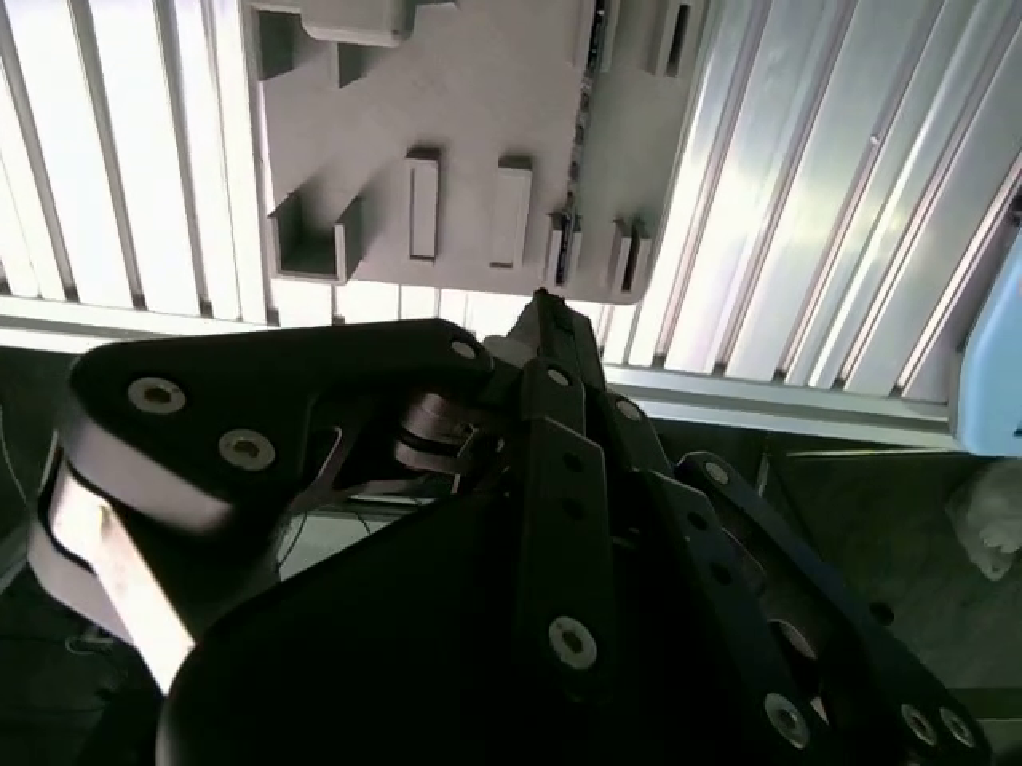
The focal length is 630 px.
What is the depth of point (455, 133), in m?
0.317
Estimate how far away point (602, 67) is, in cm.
28.0
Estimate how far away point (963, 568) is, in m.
1.427
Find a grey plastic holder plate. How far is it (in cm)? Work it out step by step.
Position in the image: (417, 123)
Endpoints: (262, 151), (676, 151)
Size in pixels = 676 - 262 = 414 px
True size ~ 21.2 cm
Depth = focal length * true size / size in pixels = 630 * 21.2 / 414 = 32.3 cm
